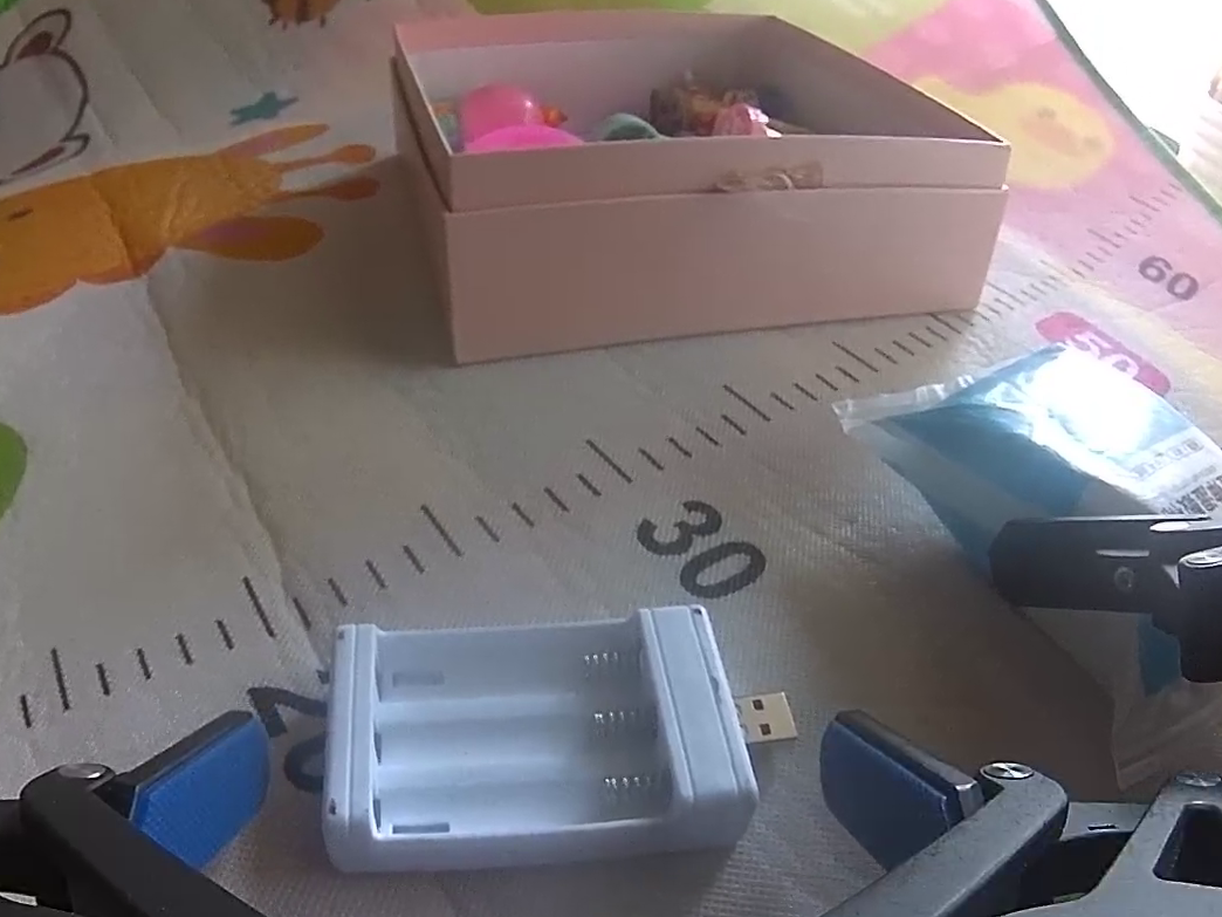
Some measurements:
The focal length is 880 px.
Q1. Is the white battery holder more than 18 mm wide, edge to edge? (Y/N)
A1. Y

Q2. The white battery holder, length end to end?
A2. Estimated 71 mm.

